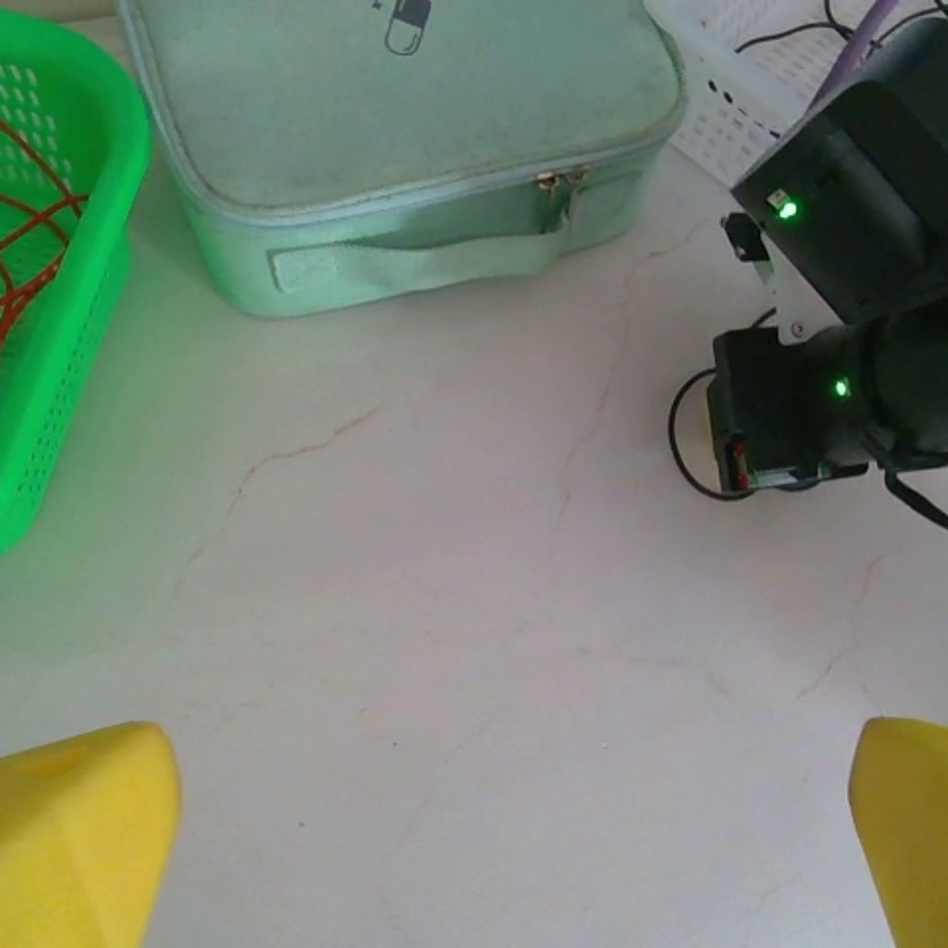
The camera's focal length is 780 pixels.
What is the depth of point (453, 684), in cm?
36.0
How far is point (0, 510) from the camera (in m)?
0.274
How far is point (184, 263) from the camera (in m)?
0.416
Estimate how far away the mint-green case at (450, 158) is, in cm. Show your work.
Physical size ≈ 22.9 cm
Endpoints: (168, 158), (654, 158)
Size in pixels = 654 - 168 = 486 px
Depth = focal length * physical size / size in pixels = 780 * 22.9 / 486 = 36.8 cm
